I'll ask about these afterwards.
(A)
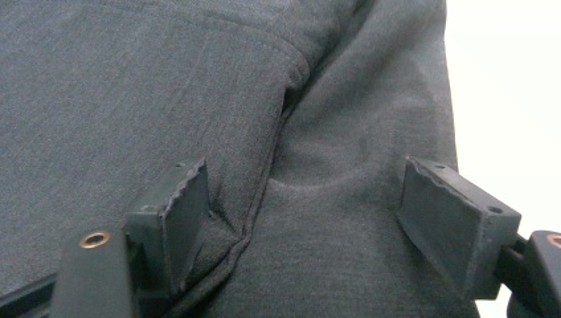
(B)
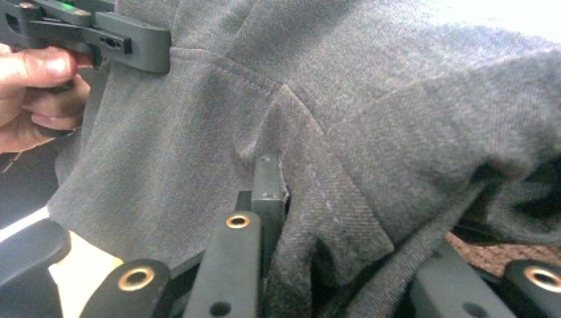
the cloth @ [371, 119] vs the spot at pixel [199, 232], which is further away The spot at pixel [199, 232]
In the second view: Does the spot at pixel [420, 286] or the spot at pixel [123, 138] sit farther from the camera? The spot at pixel [123, 138]
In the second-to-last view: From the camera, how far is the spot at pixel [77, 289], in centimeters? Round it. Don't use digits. Five centimetres
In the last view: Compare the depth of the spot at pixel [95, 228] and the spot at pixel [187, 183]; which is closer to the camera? The spot at pixel [187, 183]
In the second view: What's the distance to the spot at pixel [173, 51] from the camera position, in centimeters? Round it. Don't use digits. Fifteen centimetres
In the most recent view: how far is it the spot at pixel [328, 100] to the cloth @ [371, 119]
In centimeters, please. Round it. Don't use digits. Two centimetres
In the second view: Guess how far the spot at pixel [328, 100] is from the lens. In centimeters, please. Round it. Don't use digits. Eight centimetres
